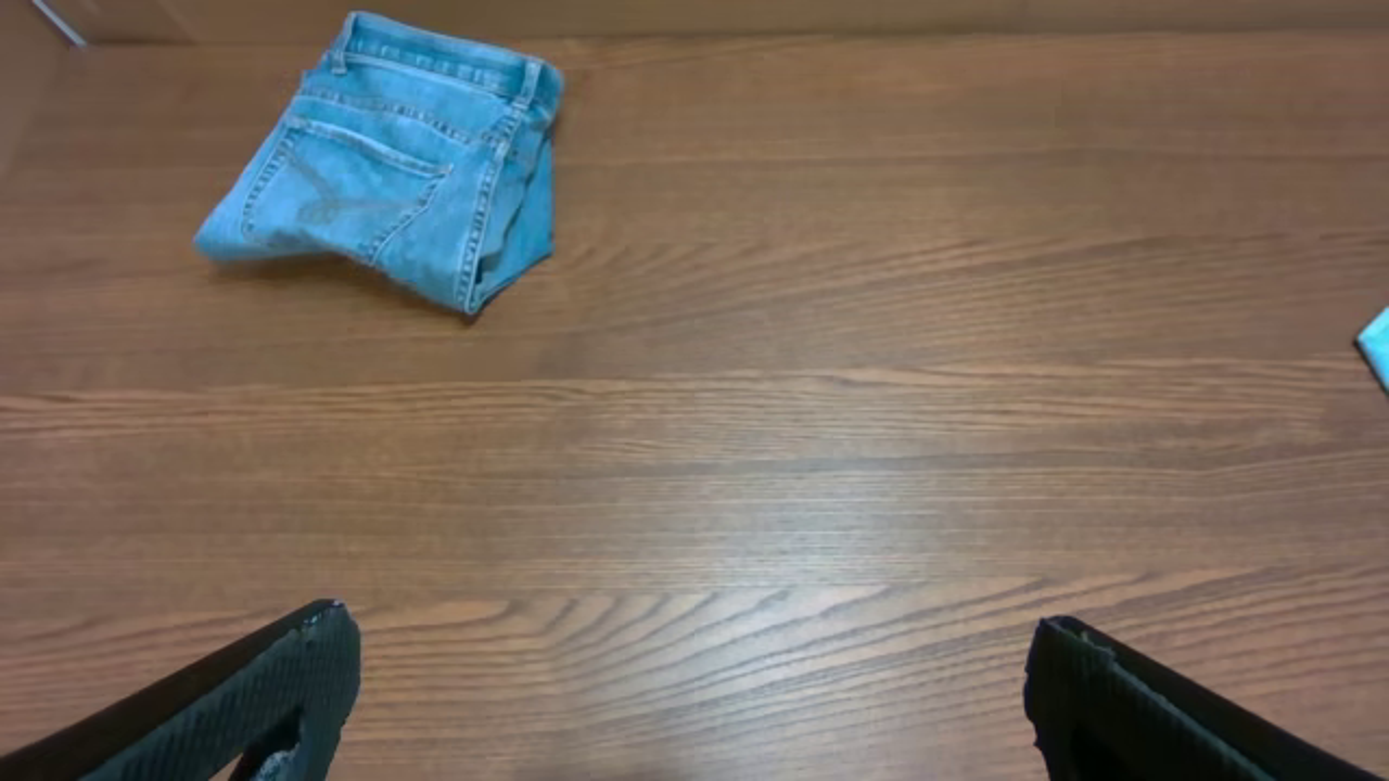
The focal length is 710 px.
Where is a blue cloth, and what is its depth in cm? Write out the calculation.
Location: (393, 181)
Opposite edges: (271, 132), (549, 190)
Apparent size = √((549 - 271)² + (190 - 132)²) = 284 px
Physical size ≈ 22.0 cm
Depth = focal length · physical size / apparent size = 710 · 22.0 / 284 = 55.0 cm
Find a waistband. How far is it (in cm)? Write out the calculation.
Location: (513, 74)
Opposite edges: (338, 38), (563, 86)
Apparent size = √((563 - 338)² + (86 - 38)²) = 230 px
Physical size ≈ 18.3 cm
Depth = focal length · physical size / apparent size = 710 · 18.3 / 230 = 56.5 cm
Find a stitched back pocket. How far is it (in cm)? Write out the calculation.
Location: (339, 187)
Opposite edges: (261, 171), (406, 223)
Apparent size = √((406 - 261)² + (223 - 171)²) = 154 px
Physical size ≈ 12.0 cm
Depth = focal length · physical size / apparent size = 710 · 12.0 / 154 = 55.3 cm
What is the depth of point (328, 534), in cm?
47.8
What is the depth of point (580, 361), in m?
0.539
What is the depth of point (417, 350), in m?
0.539
